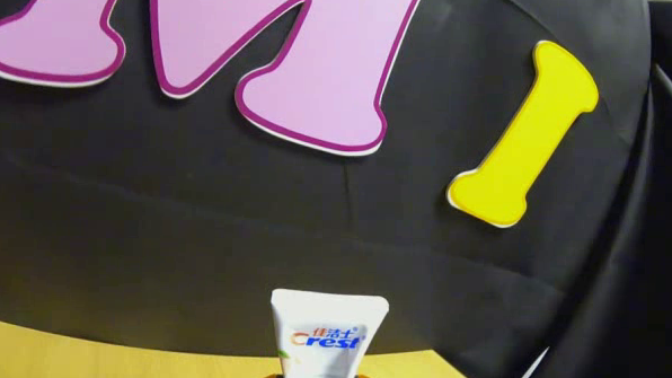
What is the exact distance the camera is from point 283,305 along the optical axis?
0.11 metres

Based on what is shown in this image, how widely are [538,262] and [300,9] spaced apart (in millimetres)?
581

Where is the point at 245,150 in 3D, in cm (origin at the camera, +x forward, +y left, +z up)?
(29.8, 7.7, 3.8)

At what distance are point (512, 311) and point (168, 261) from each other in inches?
23.78

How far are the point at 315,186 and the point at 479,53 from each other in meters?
0.25

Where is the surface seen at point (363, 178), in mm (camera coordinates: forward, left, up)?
(357, -27, 12)

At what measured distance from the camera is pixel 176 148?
273 millimetres

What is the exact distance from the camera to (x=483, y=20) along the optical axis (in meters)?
0.35

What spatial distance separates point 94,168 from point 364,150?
0.803ft

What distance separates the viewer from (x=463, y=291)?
19.97 inches

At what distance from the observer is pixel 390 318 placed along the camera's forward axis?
1.536 ft

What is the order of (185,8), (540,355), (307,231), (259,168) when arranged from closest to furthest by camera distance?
1. (185,8)
2. (259,168)
3. (307,231)
4. (540,355)

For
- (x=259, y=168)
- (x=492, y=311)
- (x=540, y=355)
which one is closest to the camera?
(x=259, y=168)

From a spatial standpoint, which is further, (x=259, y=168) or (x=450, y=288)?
(x=450, y=288)

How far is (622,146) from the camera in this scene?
57.7 centimetres

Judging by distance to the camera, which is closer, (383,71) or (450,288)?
(383,71)

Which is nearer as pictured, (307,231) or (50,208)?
(50,208)

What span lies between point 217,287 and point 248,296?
1.48 inches

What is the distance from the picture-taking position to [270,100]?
0.939 feet

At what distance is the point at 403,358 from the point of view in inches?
20.54

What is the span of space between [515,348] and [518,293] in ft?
0.66

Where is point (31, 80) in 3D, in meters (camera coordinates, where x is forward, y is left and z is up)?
(0.190, 0.228, 0.102)

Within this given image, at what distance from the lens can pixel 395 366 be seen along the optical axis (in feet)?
1.62
